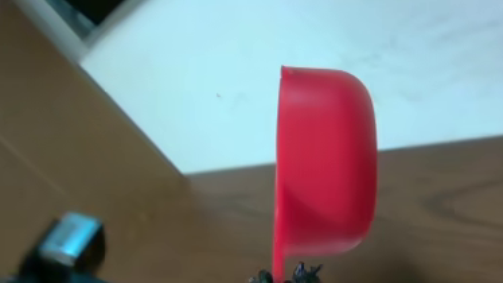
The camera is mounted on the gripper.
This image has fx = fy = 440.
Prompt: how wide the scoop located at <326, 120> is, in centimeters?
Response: 2.2 centimeters

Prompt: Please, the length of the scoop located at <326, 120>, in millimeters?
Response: 41 millimeters

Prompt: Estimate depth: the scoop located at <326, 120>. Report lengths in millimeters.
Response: 93 millimeters

